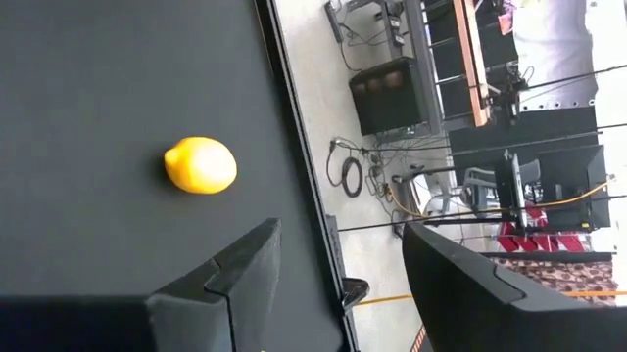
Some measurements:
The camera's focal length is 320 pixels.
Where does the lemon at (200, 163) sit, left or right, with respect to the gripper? left
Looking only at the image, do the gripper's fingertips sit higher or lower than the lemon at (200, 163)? lower
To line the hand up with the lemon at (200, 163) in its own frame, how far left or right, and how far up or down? 11.3 cm left, then 3.0 cm down
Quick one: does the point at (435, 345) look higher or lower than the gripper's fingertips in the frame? lower
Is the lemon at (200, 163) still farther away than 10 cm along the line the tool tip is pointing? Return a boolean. true
